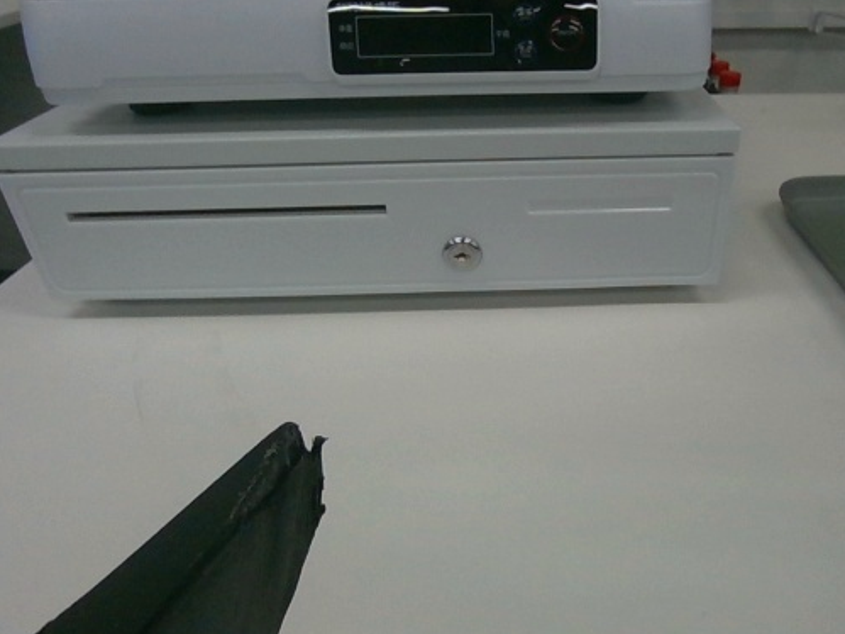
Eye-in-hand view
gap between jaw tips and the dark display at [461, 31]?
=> 28.1 cm
